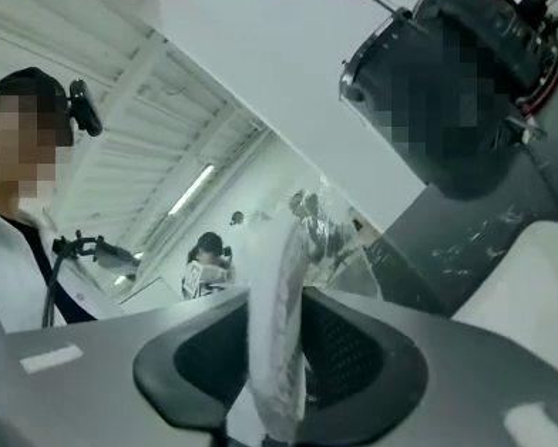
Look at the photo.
**Question:** depth from camera for the spot at pixel (x=185, y=235)
Roughly is fine. Write numbers in words.
**Answer:** four hundred seventy-one centimetres

**Question:** depth of the spot at pixel (x=217, y=188) relative to the spot at pixel (x=155, y=192), how much more
Roughly is fine. Write numbers in words.
**Answer:** one hundred one centimetres

**Question:** Judging from the image, how far is the spot at pixel (x=171, y=86) from the spot at pixel (x=155, y=192)? Roughly is fine. Write numbers in words.
**Answer:** one hundred ninety-nine centimetres

**Question:** Determine whether the spot at pixel (x=272, y=137) is positioned farther from the camera than the spot at pixel (x=144, y=104). Write 1 for yes and 0 for no.
**Answer:** 1

**Question:** What distance separates the spot at pixel (x=101, y=245) from the camera? Roughly is fine. Write numbers in words.
**Answer:** thirty-seven centimetres

**Question:** What's the straight distance from the spot at pixel (x=272, y=137) over to the spot at pixel (x=101, y=245)? Roughly is fine. Write numbers in words.
**Answer:** four hundred fifteen centimetres

